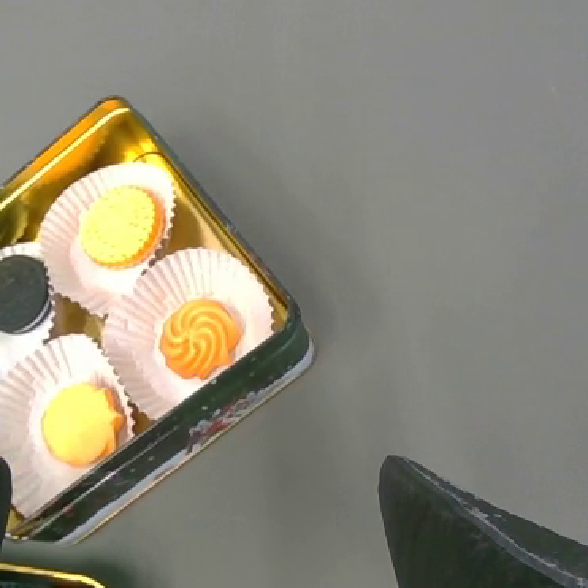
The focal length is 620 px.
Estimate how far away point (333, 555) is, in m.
0.28
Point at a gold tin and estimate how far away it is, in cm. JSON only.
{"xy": [111, 133], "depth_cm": 33.9}
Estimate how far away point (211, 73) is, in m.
0.38
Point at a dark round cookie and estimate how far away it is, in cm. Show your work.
Location: (13, 300)
Opposite edges: (14, 255), (14, 333)
Size in the image = 333 - 255 = 78 px
Real size ≈ 4.5 cm
Depth = focal length · real size / size in the image = 620 · 4.5 / 78 = 35.8 cm
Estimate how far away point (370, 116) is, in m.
0.33
